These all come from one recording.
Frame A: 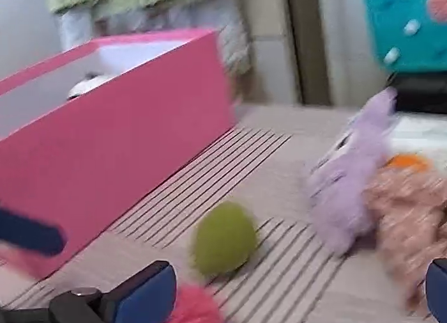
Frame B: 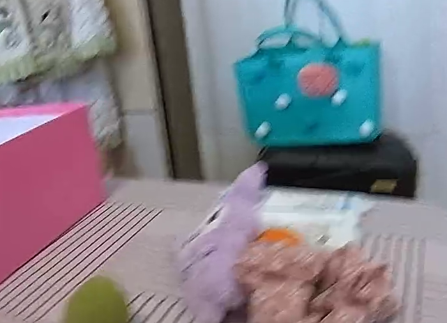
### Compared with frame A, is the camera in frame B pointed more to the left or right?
right

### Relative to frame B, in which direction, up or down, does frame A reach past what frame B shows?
down

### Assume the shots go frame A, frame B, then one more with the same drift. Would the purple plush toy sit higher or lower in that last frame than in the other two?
lower

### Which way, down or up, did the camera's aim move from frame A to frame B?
up

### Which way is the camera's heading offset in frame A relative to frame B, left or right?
left

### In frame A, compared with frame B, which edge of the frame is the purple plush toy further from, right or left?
left

